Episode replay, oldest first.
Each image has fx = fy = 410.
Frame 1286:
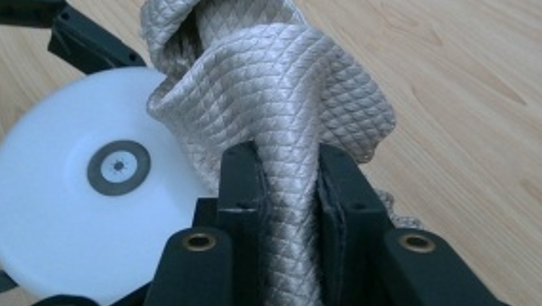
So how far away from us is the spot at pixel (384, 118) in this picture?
109 mm

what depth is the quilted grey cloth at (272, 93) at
91 mm

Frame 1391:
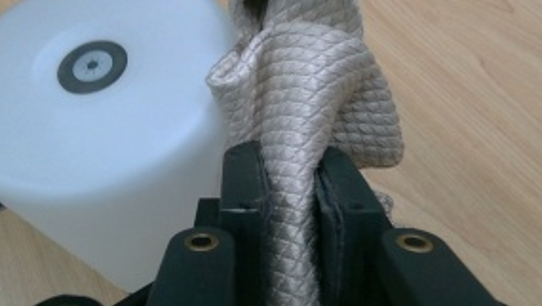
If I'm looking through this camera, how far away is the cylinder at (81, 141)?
97 mm

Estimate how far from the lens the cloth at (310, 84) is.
91 mm

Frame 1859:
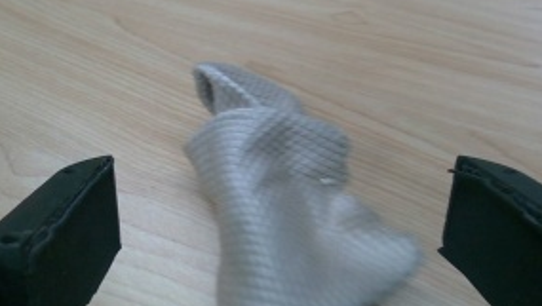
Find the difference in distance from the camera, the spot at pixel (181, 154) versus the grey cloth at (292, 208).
27 mm

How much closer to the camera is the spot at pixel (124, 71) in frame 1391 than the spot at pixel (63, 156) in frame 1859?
84 mm

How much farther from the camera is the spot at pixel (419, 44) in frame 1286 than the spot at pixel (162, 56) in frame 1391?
207 mm

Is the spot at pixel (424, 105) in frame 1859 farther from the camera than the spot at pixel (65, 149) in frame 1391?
yes

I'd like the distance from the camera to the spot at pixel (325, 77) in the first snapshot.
97 mm

